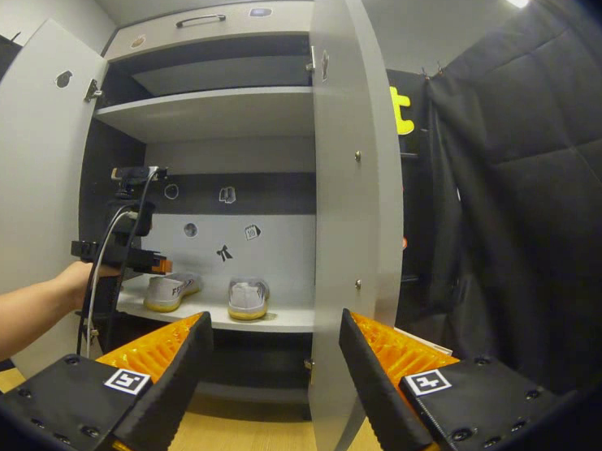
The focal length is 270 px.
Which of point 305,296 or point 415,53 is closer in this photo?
point 305,296

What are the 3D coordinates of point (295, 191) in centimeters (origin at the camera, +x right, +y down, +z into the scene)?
(-1.4, -10.2, 66.9)

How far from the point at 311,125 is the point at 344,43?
1.396 ft

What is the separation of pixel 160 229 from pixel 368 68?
27.08 inches

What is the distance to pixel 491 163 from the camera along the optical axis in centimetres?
72.5

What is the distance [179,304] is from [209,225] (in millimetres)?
273

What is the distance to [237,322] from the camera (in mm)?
403

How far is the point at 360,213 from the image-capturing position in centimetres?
16.7

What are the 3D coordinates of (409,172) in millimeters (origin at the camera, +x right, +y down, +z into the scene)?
(458, -244, 1000)

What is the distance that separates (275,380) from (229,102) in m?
0.65

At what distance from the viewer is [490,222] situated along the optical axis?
2.538 ft

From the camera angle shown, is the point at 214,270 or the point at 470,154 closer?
the point at 214,270

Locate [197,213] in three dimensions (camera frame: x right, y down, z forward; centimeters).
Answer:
(-27.8, -3.3, 65.3)

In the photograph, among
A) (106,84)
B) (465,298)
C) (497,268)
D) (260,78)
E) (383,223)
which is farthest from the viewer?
(465,298)

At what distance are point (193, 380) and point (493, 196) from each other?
1.00 meters

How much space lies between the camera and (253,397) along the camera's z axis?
391 millimetres

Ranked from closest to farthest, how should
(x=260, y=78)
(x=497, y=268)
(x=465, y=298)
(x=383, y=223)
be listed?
(x=383, y=223)
(x=260, y=78)
(x=497, y=268)
(x=465, y=298)

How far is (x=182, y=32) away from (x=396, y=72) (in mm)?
1047

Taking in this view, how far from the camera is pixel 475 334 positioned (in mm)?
799

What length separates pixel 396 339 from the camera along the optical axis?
0.360 feet

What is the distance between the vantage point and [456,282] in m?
0.98

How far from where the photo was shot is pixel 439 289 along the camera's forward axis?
3.267ft
